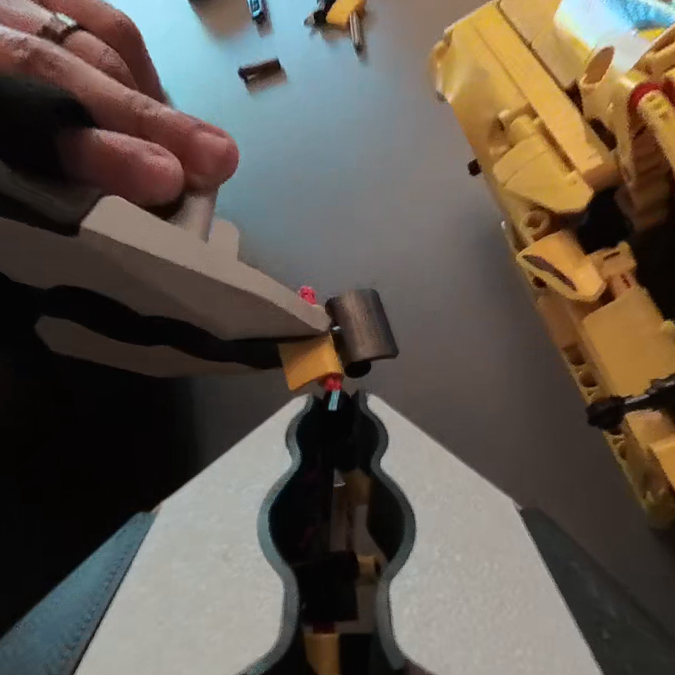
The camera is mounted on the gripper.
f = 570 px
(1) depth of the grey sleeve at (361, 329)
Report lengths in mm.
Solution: Approximately 158 millimeters.
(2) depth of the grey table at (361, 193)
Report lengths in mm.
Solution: Approximately 256 millimeters.
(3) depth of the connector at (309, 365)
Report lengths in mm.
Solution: Approximately 153 millimeters.
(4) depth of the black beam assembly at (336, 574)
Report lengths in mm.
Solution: Approximately 121 millimeters.
